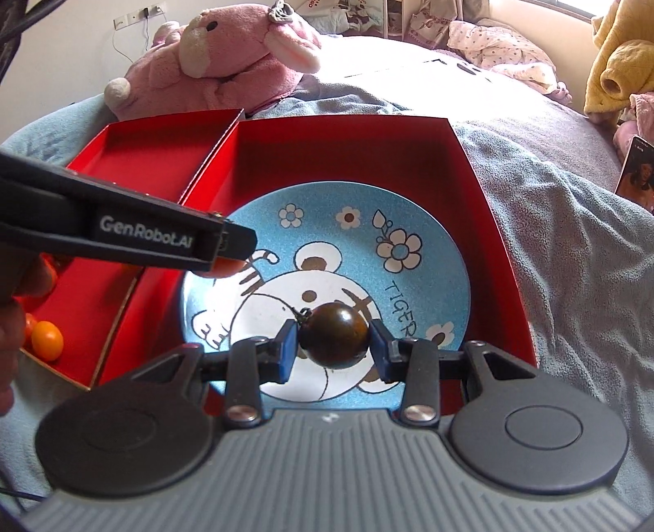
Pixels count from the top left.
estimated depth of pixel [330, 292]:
18.4 cm
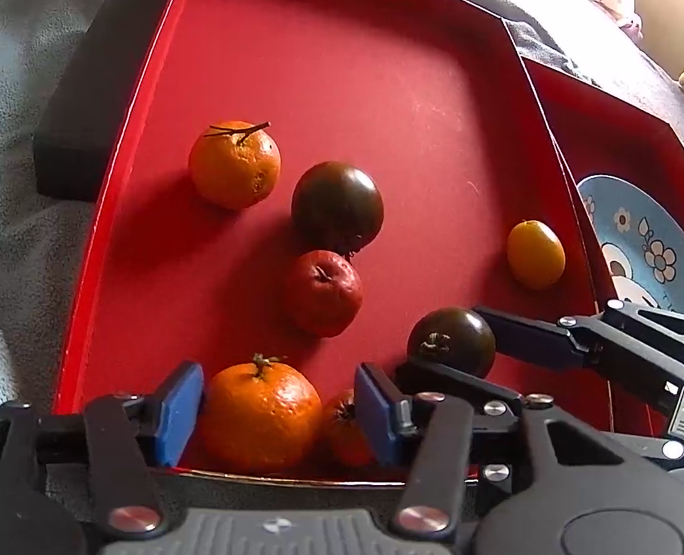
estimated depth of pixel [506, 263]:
24.4 cm
